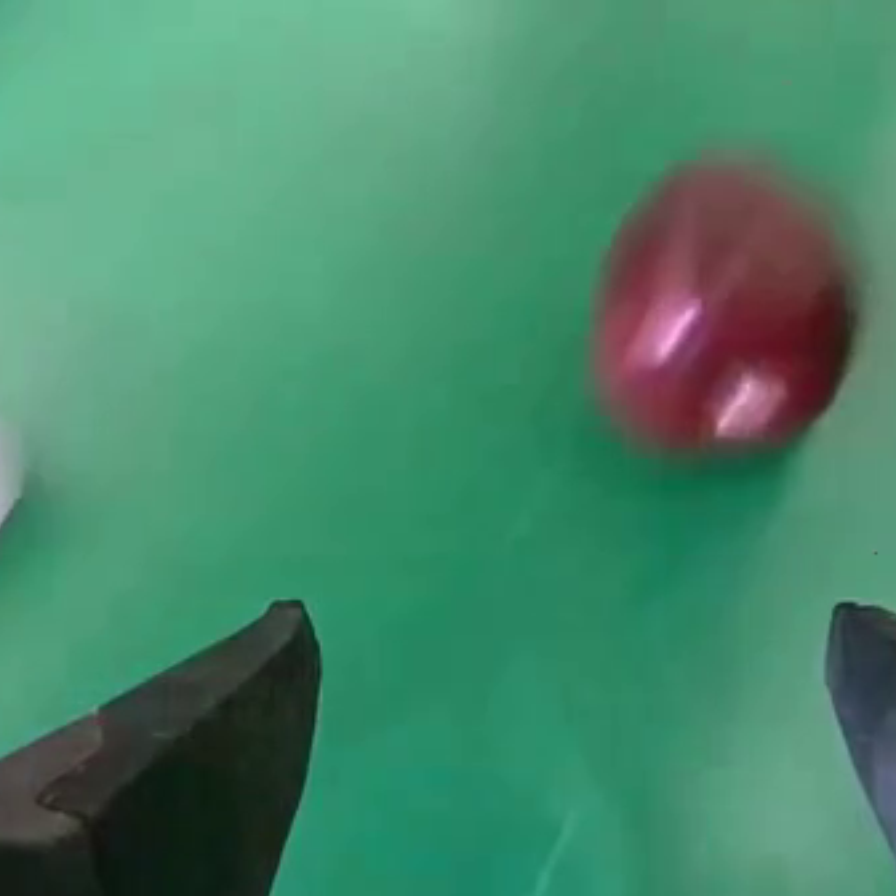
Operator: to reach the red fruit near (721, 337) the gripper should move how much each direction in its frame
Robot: right by 4.2 centimeters; up by 1.9 centimeters; forward by 10.9 centimeters
